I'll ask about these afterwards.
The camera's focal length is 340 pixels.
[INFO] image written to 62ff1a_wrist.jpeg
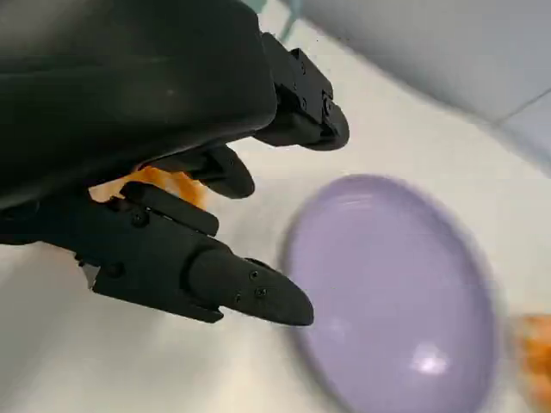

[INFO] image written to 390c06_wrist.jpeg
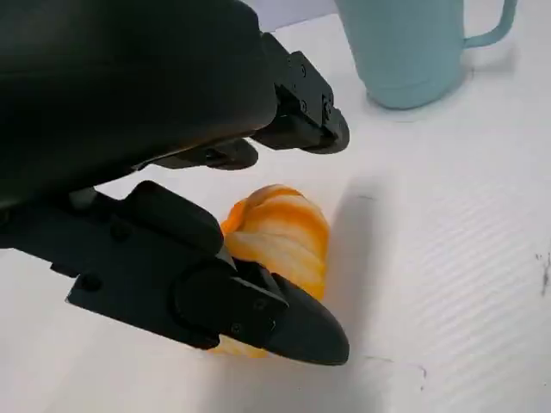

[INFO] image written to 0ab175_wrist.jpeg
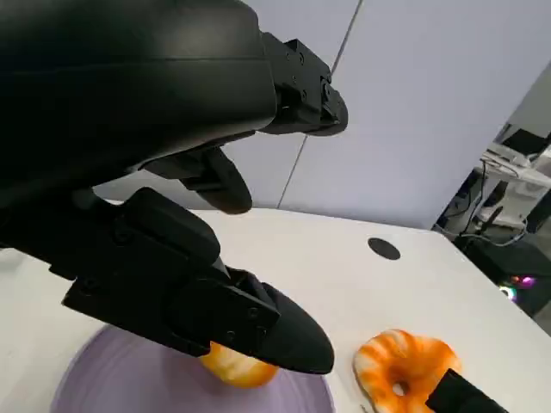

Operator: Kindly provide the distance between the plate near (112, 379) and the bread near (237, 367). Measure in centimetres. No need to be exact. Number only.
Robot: 10
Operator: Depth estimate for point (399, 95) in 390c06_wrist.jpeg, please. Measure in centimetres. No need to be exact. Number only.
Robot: 26
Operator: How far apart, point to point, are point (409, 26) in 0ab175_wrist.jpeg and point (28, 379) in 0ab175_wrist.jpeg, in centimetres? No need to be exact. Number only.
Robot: 57
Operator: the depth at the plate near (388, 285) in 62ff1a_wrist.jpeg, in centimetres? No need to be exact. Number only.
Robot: 32
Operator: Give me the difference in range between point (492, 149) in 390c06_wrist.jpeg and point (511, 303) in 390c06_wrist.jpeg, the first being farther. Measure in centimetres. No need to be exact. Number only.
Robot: 6
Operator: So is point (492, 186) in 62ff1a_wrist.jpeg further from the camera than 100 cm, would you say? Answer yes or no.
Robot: no
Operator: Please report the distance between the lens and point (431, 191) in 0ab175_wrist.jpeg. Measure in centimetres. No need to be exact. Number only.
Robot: 70
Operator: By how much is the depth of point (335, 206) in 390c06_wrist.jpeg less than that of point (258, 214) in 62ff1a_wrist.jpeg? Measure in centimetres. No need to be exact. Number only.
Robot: 5
